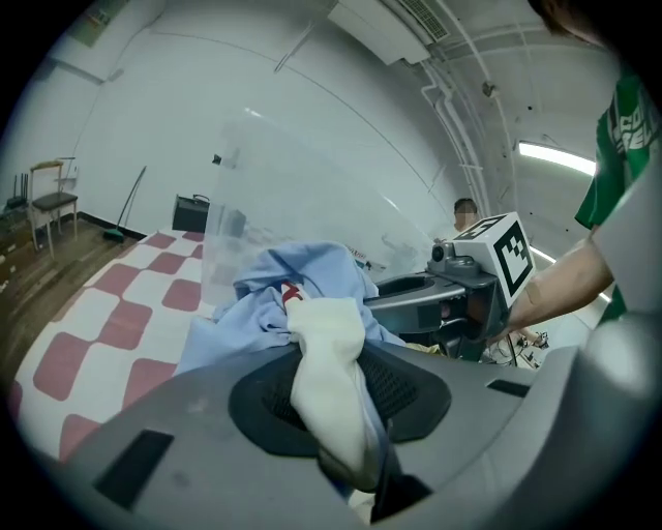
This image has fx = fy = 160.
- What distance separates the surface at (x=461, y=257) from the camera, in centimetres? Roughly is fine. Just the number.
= 14
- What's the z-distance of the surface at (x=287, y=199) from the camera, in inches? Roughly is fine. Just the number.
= 8
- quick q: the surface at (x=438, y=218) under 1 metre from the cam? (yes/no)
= no
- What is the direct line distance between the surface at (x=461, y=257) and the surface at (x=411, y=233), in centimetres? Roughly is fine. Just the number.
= 20
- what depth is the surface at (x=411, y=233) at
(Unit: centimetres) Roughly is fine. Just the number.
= 32
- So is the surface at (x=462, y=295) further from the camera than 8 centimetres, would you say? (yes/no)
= yes
